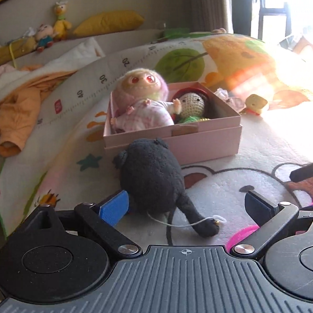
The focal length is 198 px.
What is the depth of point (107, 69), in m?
0.612
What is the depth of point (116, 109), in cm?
31.7
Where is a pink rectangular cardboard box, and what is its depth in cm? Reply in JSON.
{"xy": [174, 139], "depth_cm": 26.3}
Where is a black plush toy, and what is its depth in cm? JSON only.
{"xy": [151, 173], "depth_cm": 19.0}
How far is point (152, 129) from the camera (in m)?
0.248
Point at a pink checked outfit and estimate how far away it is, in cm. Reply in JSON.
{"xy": [143, 107], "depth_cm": 28.4}
